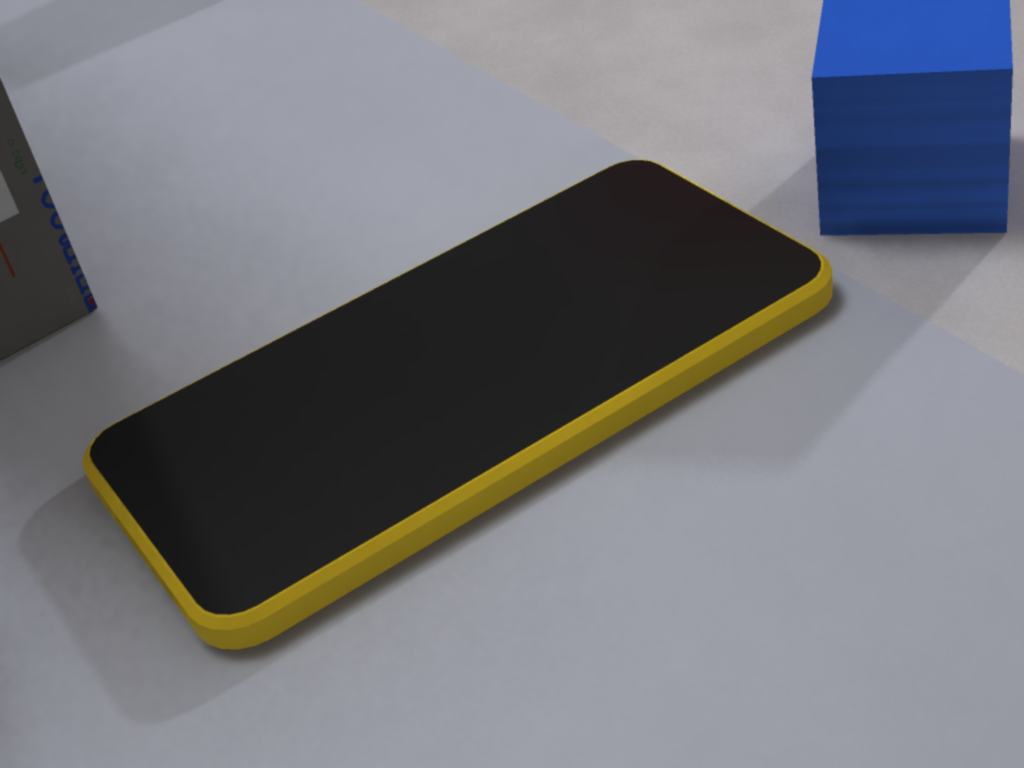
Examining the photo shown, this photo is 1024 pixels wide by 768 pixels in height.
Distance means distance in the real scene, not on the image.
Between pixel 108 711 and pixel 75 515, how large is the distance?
53 millimetres

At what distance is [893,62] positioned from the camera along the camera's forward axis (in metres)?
0.303

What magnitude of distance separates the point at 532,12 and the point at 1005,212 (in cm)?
17.0

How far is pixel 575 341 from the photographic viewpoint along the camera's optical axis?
299 mm

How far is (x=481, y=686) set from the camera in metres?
0.247

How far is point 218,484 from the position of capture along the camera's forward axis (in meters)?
0.284

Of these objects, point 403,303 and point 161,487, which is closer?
point 161,487

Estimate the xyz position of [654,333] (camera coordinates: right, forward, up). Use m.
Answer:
(0.028, 0.297, 0.010)

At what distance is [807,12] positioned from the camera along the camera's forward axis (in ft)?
1.334

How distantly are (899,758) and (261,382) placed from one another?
14.6 cm

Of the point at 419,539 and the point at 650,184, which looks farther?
the point at 650,184

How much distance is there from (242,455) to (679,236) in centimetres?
10.2

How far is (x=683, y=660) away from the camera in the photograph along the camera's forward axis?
9.59 inches

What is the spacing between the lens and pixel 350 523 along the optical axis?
270 millimetres

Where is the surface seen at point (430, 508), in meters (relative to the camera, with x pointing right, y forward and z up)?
(-0.014, 0.270, -0.022)

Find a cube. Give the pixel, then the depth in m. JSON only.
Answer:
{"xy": [913, 116], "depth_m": 0.304}

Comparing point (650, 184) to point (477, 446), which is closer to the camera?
point (477, 446)

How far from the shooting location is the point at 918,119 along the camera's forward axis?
0.304m
